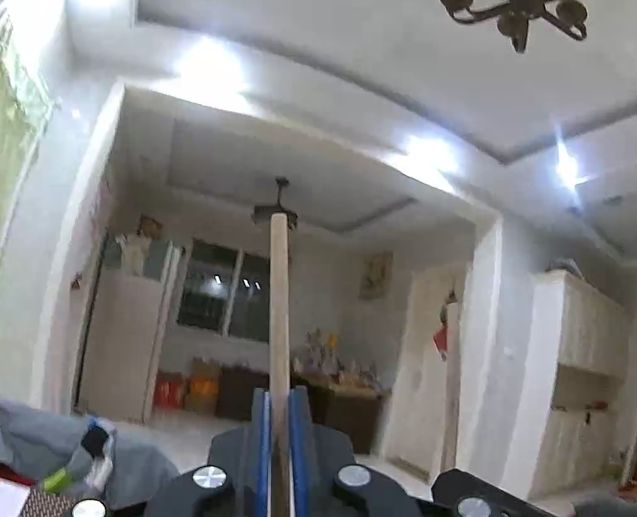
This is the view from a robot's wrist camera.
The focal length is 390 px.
I want to know how far pixel column 179, row 69 is from the camera.
[A] 0.73 m
[B] 1.24 m
[C] 2.12 m
[D] 0.43 m
[C] 2.12 m
I want to know how far pixel column 547, row 486 is from the camera.
[A] 2.64 m
[B] 1.43 m
[C] 4.88 m
[A] 2.64 m
I want to know how far pixel column 59, row 324 is from the camera.
[A] 1.16 m
[B] 1.91 m
[C] 3.13 m
[D] 0.71 m
[B] 1.91 m
I want to know how far pixel column 487, row 125 is from the camera.
[A] 1.29 m
[B] 0.72 m
[C] 0.40 m
[D] 2.32 m
[D] 2.32 m
I want to know how far pixel column 377, row 343 is from the camera.
[A] 4.31 m
[B] 6.15 m
[A] 4.31 m
I want to know how far pixel column 354, row 382 is from the camera.
[A] 3.88 m
[B] 17.42 m
[C] 10.55 m
[D] 6.40 m
[A] 3.88 m
Give me the range from the camera to pixel column 146, row 335.
[A] 7.83 m
[B] 5.01 m
[C] 3.21 m
[C] 3.21 m
